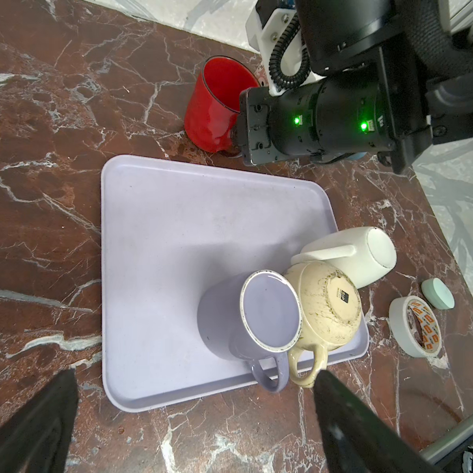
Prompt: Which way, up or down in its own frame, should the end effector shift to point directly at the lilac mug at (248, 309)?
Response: In the gripper's frame, pointing straight at the lilac mug at (248, 309) requires the gripper to move down.

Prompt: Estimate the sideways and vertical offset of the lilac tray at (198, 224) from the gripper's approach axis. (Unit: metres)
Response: It's 0.004 m right and 0.061 m down in the gripper's frame.

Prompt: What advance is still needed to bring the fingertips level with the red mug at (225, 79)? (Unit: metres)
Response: Something like 0.362 m.

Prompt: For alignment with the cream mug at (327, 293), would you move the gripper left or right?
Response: Should be right.

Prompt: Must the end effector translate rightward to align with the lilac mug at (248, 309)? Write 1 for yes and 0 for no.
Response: 1

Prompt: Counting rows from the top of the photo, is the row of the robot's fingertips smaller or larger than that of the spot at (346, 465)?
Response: The row number is smaller for the robot's fingertips.

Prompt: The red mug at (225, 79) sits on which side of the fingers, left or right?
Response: Right, as far as I can tell.

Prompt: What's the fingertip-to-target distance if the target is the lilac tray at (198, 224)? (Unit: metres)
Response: roughly 0.274 m

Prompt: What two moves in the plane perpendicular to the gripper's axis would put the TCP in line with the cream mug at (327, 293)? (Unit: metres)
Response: The sideways and vertical offset from the gripper's axis to the cream mug at (327, 293) is 0.144 m right and 0.096 m down.

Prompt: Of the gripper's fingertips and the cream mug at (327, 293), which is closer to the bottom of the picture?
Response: The gripper's fingertips are closer to the bottom edge than the cream mug at (327, 293).

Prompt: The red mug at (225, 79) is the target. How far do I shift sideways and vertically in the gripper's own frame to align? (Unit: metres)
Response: The alignment correction needed for the red mug at (225, 79) in the gripper's own frame is 0.042 m right and 0.103 m up.

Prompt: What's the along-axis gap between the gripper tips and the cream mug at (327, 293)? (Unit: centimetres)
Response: 17.1 cm or so.

